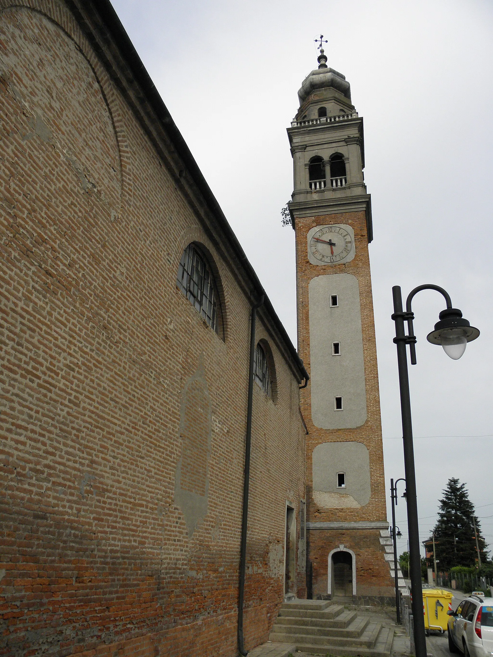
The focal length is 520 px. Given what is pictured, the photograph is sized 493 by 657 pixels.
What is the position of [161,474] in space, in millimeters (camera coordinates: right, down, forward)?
(-1162, 1993, 7078)

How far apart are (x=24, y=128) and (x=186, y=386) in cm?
446

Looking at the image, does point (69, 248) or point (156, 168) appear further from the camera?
point (156, 168)

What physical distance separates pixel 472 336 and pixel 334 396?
52.9ft

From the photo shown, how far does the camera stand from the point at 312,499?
65.3 ft

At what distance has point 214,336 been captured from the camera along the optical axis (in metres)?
9.62

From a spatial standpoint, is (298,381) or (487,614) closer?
(487,614)

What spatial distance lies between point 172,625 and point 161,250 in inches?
206

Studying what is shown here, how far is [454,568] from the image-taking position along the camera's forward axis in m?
50.6

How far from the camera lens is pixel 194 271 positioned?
9.40 metres

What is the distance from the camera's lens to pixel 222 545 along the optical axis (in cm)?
929

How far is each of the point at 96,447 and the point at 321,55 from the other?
106ft

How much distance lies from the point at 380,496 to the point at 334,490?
1695 millimetres

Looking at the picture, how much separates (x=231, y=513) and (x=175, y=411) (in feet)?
10.9

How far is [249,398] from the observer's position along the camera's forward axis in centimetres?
1139

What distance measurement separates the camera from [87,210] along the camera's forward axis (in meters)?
5.90

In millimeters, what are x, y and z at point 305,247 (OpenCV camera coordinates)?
(2678, -3695, 23672)

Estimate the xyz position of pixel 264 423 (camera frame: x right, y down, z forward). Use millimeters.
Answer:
(461, 2375, 12977)

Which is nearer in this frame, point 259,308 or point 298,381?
point 259,308

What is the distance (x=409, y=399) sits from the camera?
522cm

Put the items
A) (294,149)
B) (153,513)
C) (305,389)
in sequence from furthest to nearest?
1. (294,149)
2. (305,389)
3. (153,513)

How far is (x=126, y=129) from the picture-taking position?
6.97 meters

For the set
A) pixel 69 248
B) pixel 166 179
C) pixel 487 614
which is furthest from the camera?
pixel 487 614
